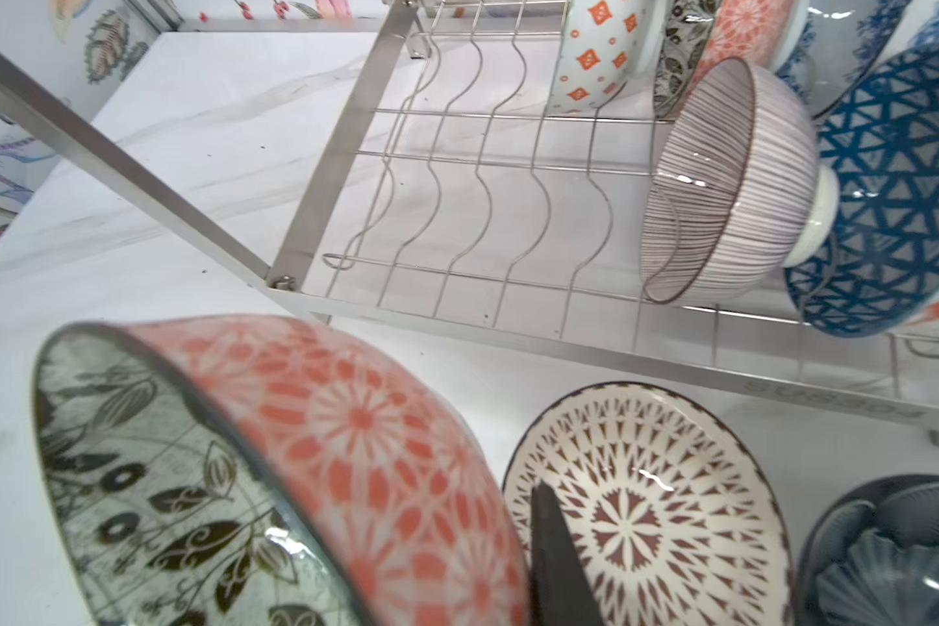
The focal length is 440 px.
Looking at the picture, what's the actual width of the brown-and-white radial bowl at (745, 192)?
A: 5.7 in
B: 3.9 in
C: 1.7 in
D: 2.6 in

B

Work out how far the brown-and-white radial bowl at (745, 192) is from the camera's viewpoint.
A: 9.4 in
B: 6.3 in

B

